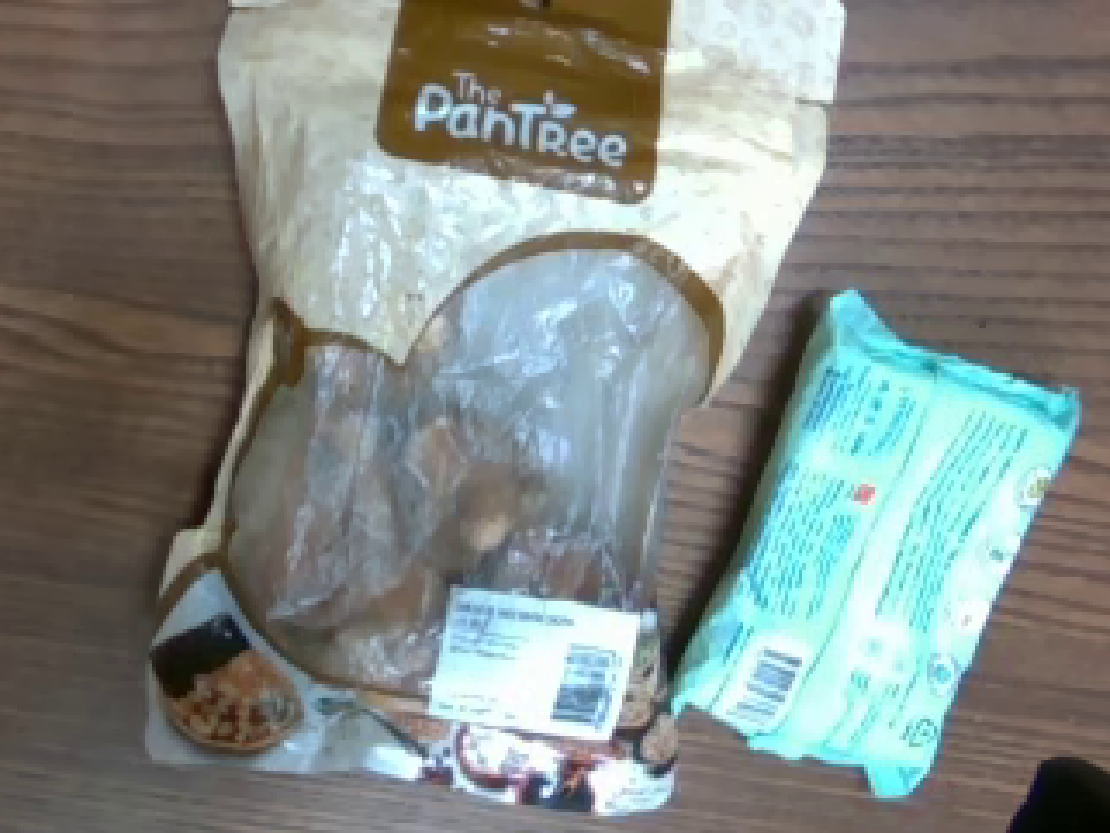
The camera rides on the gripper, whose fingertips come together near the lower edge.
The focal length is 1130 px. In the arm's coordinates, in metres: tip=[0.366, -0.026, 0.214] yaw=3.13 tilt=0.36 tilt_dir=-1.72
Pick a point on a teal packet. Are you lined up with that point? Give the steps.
Teal packet: at (925, 440)
Going straight down, the gripper lands at: (369, 477)
Gap right in the image ≈ 0.145 m
Gap up in the image ≈ 0.010 m
Image right, in the arm's axes = (cos(yaw), sin(yaw)) = (cos(3.13), sin(3.13)) = (-1.000, 0.012)
Image up, in the arm's axes = (-sin(yaw), cos(yaw)) = (-0.012, -1.000)
Move = gap right × image right + gap up × image up = 0.145 × (-1.000, 0.012) + 0.010 × (-0.012, -1.000) = (-0.145, -0.008) m
New position = tip + move = (0.366, -0.026) + (-0.145, -0.008) = (0.221, -0.034) m
Distance to move = √((-0.145)² + (-0.008)²) = 0.145 m
Lined up (within 0.02 m)? 0.145 ≥ 0.02, so no
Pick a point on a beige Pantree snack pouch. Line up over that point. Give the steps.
Beige Pantree snack pouch: at (530, 139)
Going straight down, the gripper lands at: (369, 477)
Gap right in the image ≈ 0.040 m
Gap up in the image ≈ 0.084 m
Image right, in the arm's axes = (cos(yaw), sin(yaw)) = (cos(3.13), sin(3.13)) = (-1.000, 0.012)
Image up, in the arm's axes = (-sin(yaw), cos(yaw)) = (-0.012, -1.000)
Move = gap right × image right + gap up × image up = 0.040 × (-1.000, 0.012) + 0.084 × (-0.012, -1.000) = (-0.041, -0.084) m
New position = tip + move = (0.366, -0.026) + (-0.041, -0.084) = (0.325, -0.110) m
Distance to move = √((-0.041)² + (-0.084)²) = 0.093 m
Lined up before the move (within 0.02 m)? 0.093 ≥ 0.02, so no
